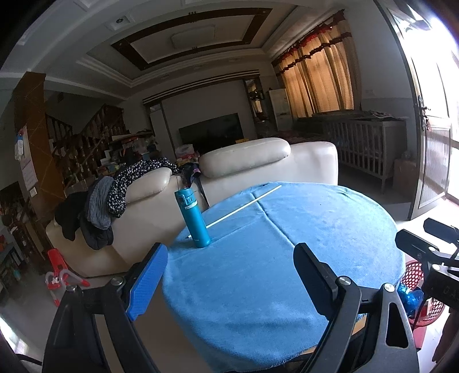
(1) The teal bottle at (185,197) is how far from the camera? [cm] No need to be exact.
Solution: The teal bottle at (185,197) sits about 57 cm away.
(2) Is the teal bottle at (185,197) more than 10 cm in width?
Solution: nope
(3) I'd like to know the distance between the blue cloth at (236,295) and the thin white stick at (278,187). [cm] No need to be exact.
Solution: Looks like 70 cm.
